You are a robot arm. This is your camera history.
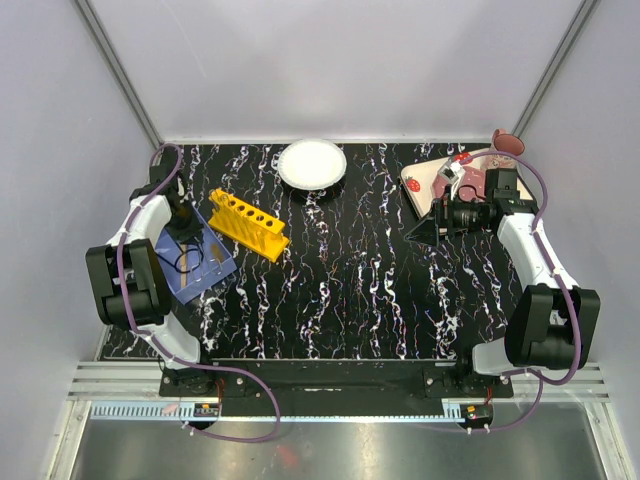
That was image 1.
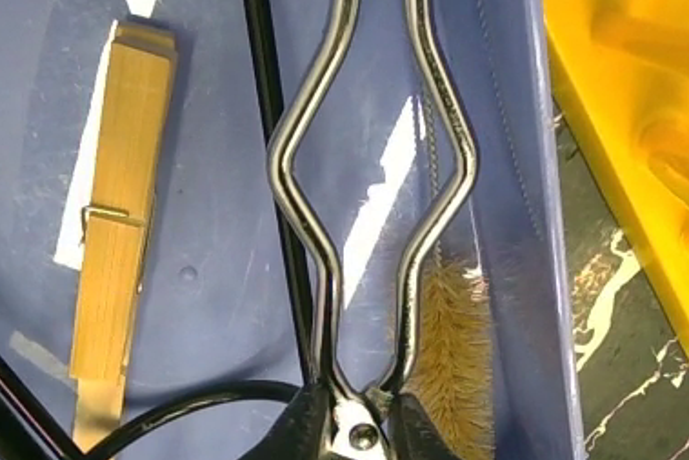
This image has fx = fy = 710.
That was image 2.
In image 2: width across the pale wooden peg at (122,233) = 1.6 cm
